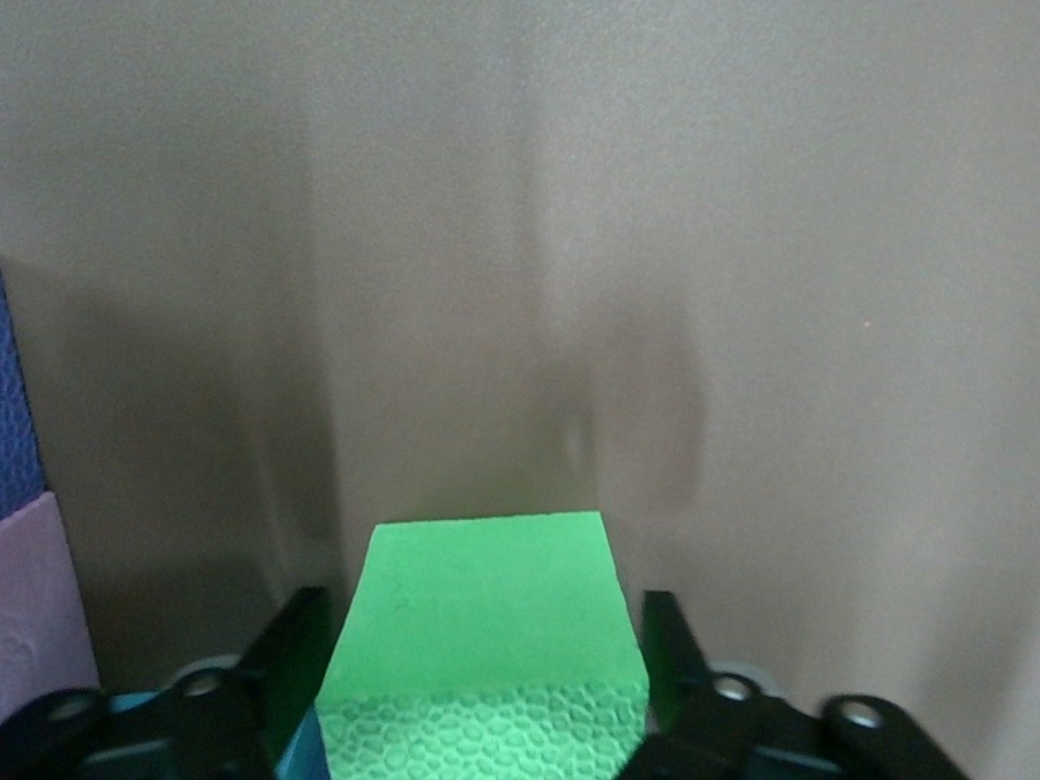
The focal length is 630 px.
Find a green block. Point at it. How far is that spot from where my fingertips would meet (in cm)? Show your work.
Where the fingertips would meet: pixel (485, 635), depth ≈ 16.4 cm
Green block: pixel (489, 662), depth ≈ 11.4 cm
Ahead = object depth − fingertip depth = 11.4 − 16.4 = -5.0 cm
Right of the fingertips ≈ 0.4 cm
Down from the fingertips ≈ -1.4 cm
Total distance = √(ahead² + right² + down²) = √((-5.0)² + 0.4² + (-1.4)²) = 5.2 cm
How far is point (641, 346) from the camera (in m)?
0.153
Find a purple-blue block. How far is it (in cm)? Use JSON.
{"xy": [20, 455], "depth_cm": 14.9}
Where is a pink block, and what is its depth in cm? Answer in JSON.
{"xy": [44, 641], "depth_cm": 15.7}
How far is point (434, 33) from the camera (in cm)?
13.0
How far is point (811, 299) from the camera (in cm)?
15.1
